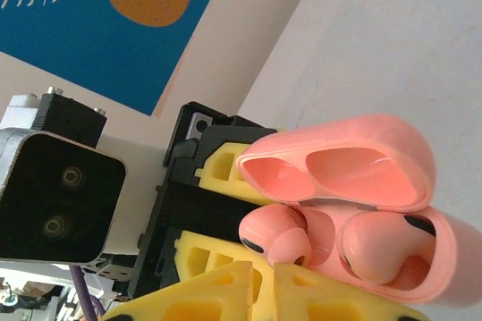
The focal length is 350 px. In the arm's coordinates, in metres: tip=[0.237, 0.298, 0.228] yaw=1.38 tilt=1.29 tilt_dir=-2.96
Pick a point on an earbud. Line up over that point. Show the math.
Earbud: pixel (273, 230)
Spot straight below the gripper: below the picture
Gap right in the picture ≈ 0.005 m
Gap up in the picture ≈ 0.011 m
Picture right, in the arm's axes = (cos(yaw), sin(yaw)) = (cos(1.38), sin(1.38)) = (0.190, 0.982)
Picture up, in the arm's axes = (-sin(yaw), cos(yaw)) = (-0.982, 0.190)
Move = gap right × picture right + gap up × picture up = 0.005 × (0.190, 0.982) + 0.011 × (-0.982, 0.190) = (-0.010, 0.007) m
Goal = tip + move = (0.237, 0.298) + (-0.010, 0.007) = (0.227, 0.305) m
Distance to move = √((-0.010)² + 0.007²) = 0.012 m
Lined up already (within 0.02 m)? 0.012 < 0.02, so yes
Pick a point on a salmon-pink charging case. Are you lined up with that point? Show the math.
Salmon-pink charging case: pixel (370, 161)
Spot straight below the gripper: below the picture
Gap right in the picture ≈ 0.040 m
Gap up in the picture ≈ 0.014 m
Picture right, in the arm's axes = (cos(yaw), sin(yaw)) = (cos(1.38), sin(1.38)) = (0.190, 0.982)
Picture up, in the arm's axes = (-sin(yaw), cos(yaw)) = (-0.982, 0.190)
Move = gap right × picture right + gap up × picture up = 0.040 × (0.190, 0.982) + 0.014 × (-0.982, 0.190) = (-0.006, 0.042) m
Goal = tip + move = (0.237, 0.298) + (-0.006, 0.042) = (0.231, 0.340) m
Distance to move = √((-0.006)² + 0.042²) = 0.042 m
Lined up (within 0.02 m)? 0.042 ≥ 0.02, so no
